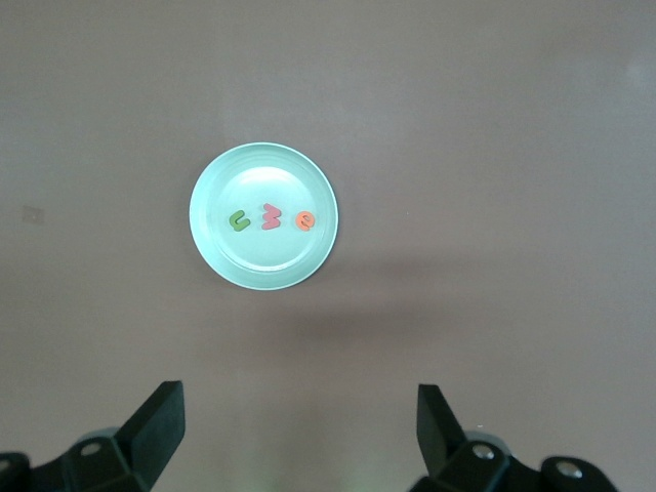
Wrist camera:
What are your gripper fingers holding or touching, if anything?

They aren't holding or touching any object that I can see.

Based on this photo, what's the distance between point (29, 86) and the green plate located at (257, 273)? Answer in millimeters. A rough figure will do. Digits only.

394

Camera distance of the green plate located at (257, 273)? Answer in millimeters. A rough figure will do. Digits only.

554

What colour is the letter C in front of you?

The letter C is green.

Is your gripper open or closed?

My gripper is open, with its two fingers spread wide apart.

